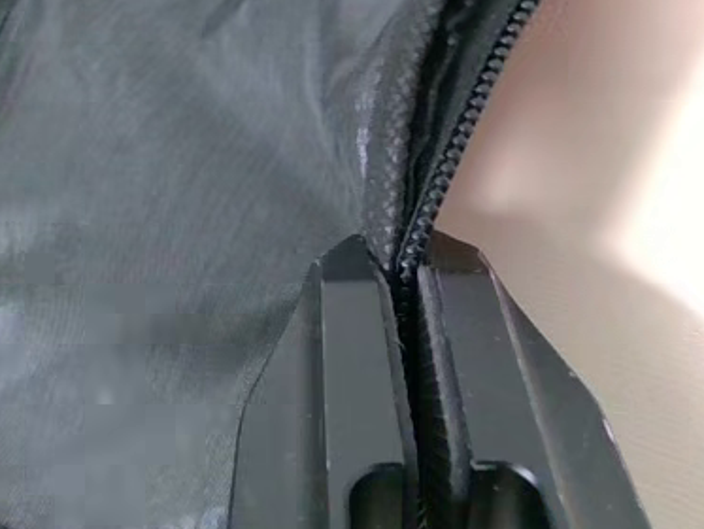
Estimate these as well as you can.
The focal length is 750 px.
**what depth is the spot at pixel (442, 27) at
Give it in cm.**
about 8.6 cm

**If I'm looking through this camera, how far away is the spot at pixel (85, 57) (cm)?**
about 13.8 cm

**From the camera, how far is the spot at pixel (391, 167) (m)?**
about 0.085 m

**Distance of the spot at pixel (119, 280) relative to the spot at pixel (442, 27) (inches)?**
about 2.5 in

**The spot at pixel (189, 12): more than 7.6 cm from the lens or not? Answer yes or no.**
yes

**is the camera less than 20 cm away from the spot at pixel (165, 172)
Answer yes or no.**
yes

